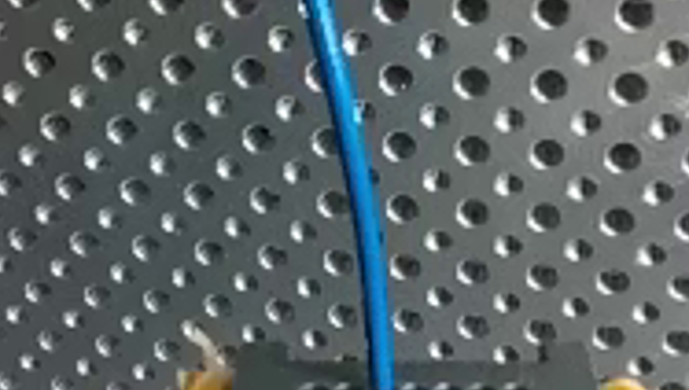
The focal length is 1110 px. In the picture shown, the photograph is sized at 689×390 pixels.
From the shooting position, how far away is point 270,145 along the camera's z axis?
315 millimetres

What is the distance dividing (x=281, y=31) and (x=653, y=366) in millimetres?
147

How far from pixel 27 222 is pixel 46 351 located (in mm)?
52

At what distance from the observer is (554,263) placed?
314 mm

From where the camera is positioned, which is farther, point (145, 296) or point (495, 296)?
point (145, 296)

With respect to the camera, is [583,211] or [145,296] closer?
[583,211]

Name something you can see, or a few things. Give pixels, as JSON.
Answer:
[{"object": "blue cable", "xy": [340, 130]}]

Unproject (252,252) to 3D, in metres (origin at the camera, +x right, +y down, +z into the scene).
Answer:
(-0.028, 0.017, 0.335)

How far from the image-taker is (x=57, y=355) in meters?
0.38

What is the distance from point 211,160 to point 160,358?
82 mm

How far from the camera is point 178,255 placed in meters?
0.34

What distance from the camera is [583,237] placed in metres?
0.31

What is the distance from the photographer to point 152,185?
0.33 meters

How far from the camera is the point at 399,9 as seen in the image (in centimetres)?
28.9

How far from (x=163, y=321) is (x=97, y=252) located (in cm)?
3.1

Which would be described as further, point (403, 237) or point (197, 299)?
point (197, 299)

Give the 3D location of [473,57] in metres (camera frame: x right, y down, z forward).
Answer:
(0.033, -0.036, 0.287)

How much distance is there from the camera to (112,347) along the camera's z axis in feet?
1.22
